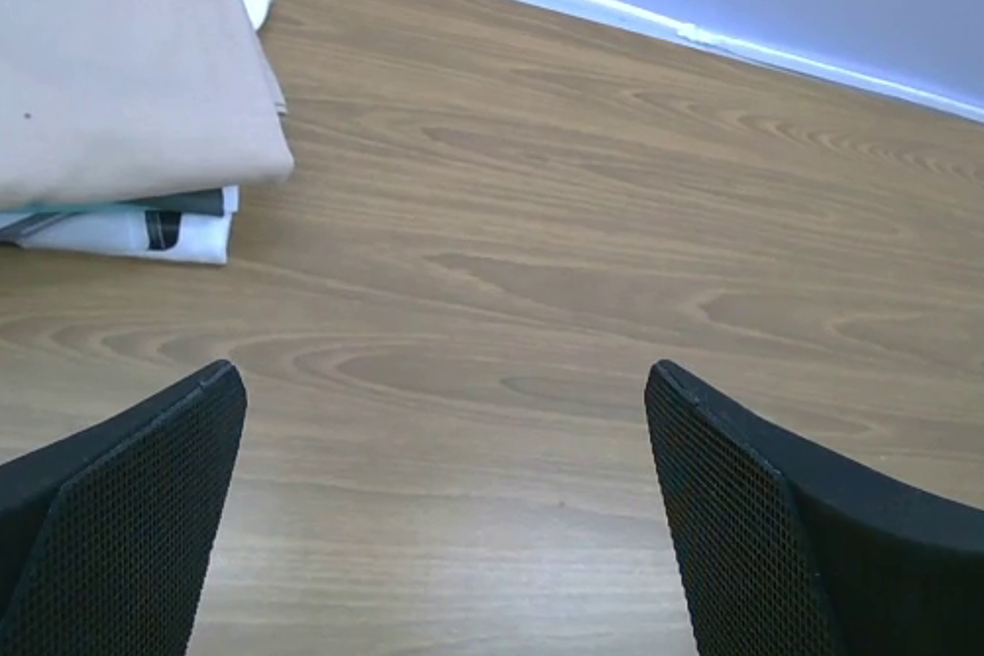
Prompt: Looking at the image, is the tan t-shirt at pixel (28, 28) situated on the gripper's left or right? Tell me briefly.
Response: left

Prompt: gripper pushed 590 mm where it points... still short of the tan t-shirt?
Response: no

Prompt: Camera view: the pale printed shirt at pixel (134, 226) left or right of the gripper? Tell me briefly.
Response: The answer is left.

